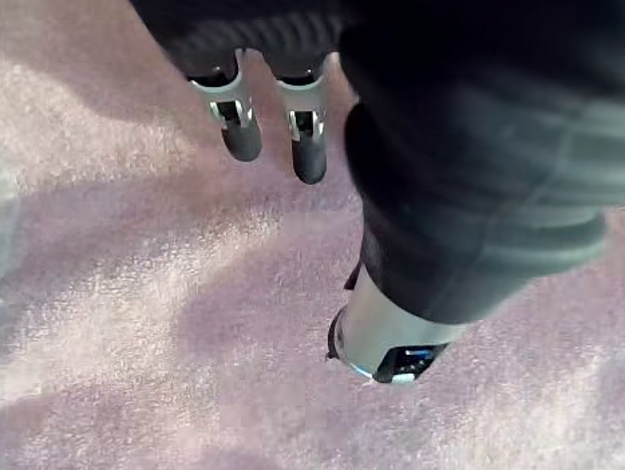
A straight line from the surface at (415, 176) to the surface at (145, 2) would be 3 in long.
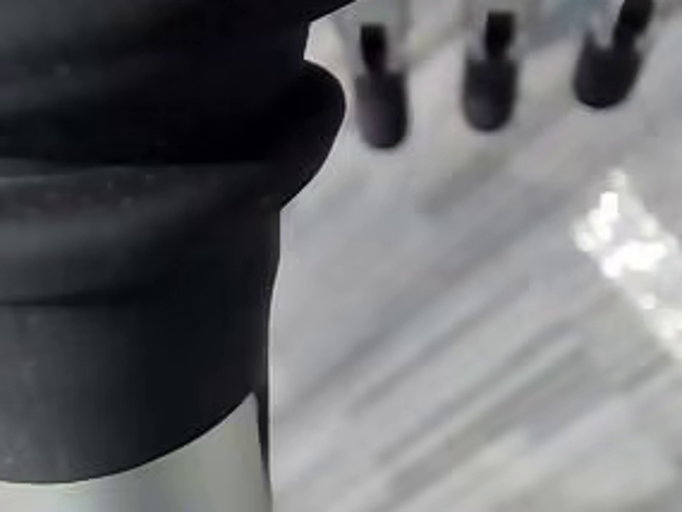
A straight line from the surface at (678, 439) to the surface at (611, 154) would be 10 in long.
